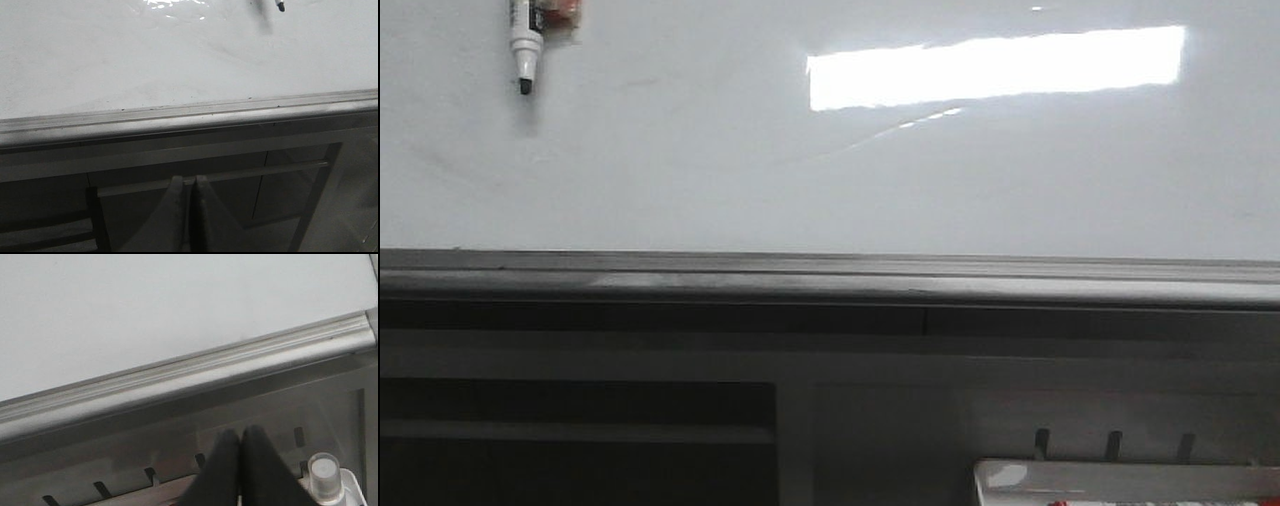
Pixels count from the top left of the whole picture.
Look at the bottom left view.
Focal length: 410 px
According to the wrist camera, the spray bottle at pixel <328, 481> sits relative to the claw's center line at 3.5 inches down.
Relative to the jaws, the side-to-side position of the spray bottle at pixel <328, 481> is 2.0 inches right.
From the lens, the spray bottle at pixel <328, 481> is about 9.5 inches away.
